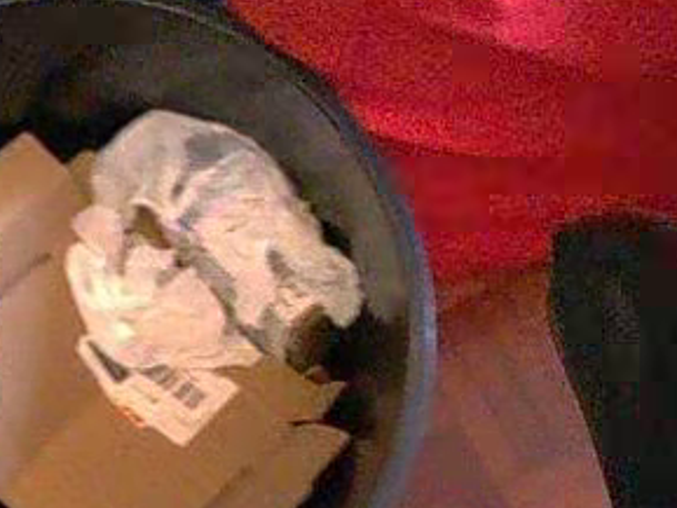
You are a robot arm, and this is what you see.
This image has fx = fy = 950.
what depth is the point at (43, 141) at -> about 49.0 cm
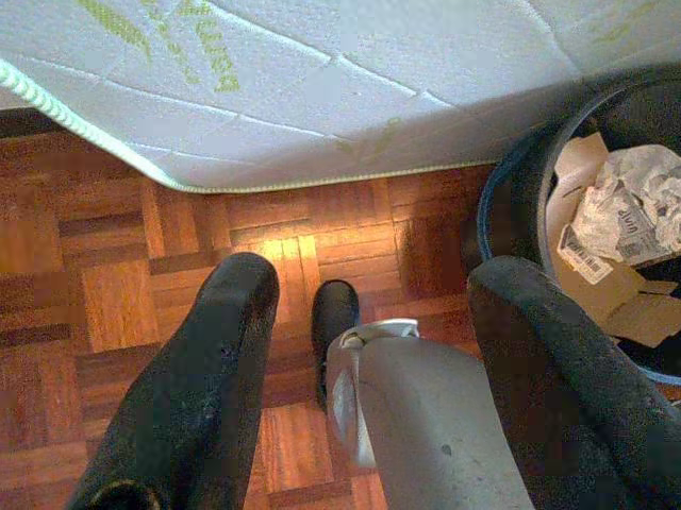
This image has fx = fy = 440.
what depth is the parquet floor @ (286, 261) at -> about 63.8 cm
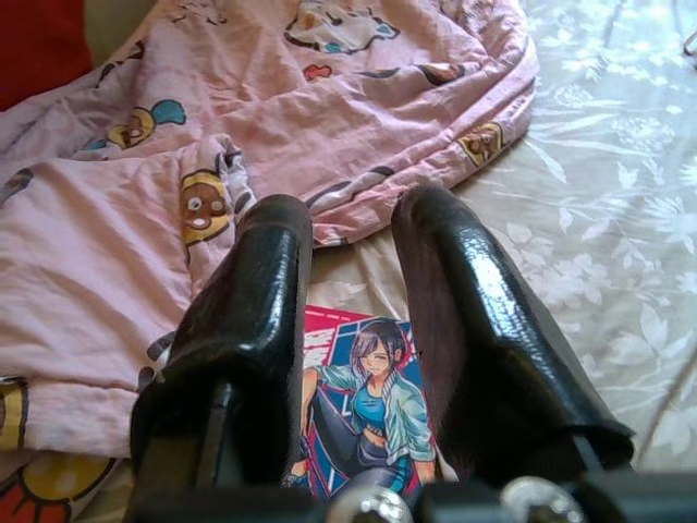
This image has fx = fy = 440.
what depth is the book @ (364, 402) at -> about 35.6 cm
